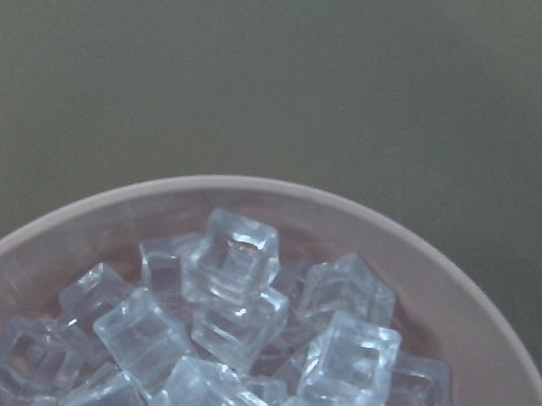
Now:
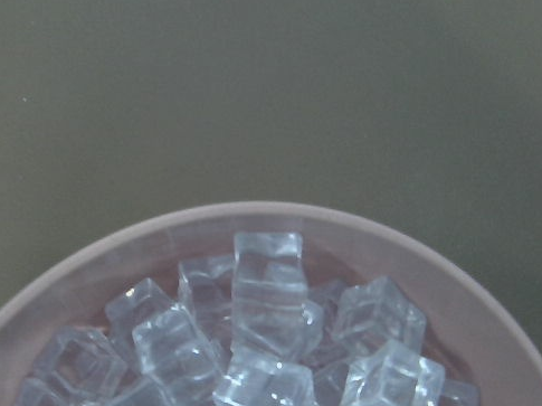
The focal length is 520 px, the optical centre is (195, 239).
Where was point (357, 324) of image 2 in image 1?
[324, 304]
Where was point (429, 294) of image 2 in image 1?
[399, 270]
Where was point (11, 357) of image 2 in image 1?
out of view
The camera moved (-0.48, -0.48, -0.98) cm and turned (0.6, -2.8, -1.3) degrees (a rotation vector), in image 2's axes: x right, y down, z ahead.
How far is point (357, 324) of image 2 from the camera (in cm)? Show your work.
In image 1: (324, 304)
Lens distortion: small
Without the rotation = (324, 304) rotated by (-0.6, 2.8, 1.3) degrees = (350, 314)
Parallax in y = 314 - 324 = -10 px
Pixels from centre = 314 - 239 = 75 px
Depth = (focal length * move down - pixels from centre * move ahead) / parallax = (520 * (-0.48) - 75 * (-0.98)) / (-10) = (-249.6 - (-73.5)) / (-10) = -176.1 / (-10) = 17.6 cm
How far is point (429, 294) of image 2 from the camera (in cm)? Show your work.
In image 1: (399, 270)
Lens distortion: small
Without the rotation = (399, 270) rotated by (-0.6, 2.8, 1.3) degrees = (428, 281)
Parallax in y = 281 - 294 = -13 px
Pixels from centre = 281 - 239 = 42 px
Depth = (focal length * move down - pixels from centre * move ahead) / parallax = (520 * (-0.48) - 42 * (-0.98)) / (-13) = (-249.6 - (-41.16)) / (-13) = -208.44 / (-13) = 16.0 cm
